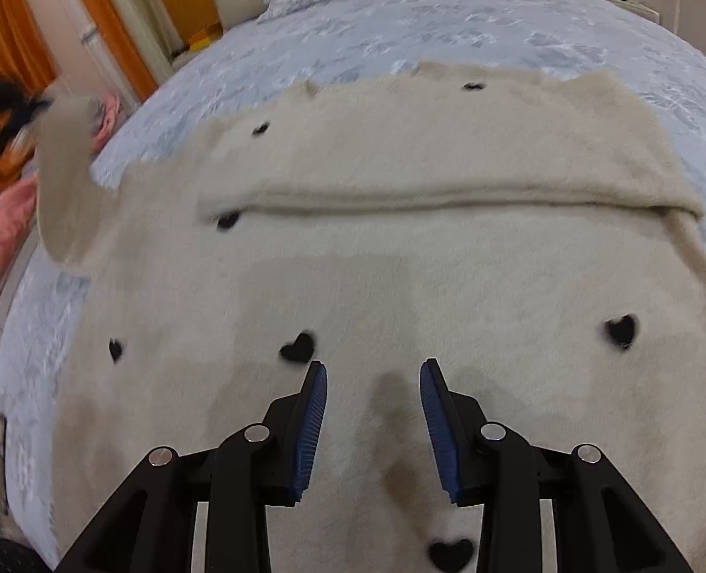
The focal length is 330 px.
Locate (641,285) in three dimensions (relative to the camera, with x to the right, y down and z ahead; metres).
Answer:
(0.162, -0.001, 0.133)

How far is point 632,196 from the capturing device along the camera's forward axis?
158 mm

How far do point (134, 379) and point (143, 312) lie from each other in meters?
0.058

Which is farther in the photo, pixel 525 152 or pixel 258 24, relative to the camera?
pixel 258 24

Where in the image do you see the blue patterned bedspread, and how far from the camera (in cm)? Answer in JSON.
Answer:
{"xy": [423, 24], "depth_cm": 48.5}

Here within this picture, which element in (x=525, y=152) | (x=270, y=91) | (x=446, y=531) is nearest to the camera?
(x=446, y=531)

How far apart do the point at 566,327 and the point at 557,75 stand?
13.62 inches

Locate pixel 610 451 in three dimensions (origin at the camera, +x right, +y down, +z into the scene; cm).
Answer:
(11.6, 7.6, 10.0)

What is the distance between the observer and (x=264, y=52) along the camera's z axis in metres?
0.628

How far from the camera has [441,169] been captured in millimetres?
218

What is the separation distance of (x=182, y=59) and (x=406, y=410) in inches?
83.74

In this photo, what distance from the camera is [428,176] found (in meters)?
0.219

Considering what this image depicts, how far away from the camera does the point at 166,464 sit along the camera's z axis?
0.065 meters

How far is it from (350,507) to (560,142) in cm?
28.2

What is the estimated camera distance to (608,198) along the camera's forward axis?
165mm

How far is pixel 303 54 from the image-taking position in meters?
0.511

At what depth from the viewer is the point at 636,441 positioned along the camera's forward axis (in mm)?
97

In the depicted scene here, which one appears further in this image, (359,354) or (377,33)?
(377,33)

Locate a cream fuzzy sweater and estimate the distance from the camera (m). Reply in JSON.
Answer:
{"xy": [423, 263], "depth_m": 0.183}
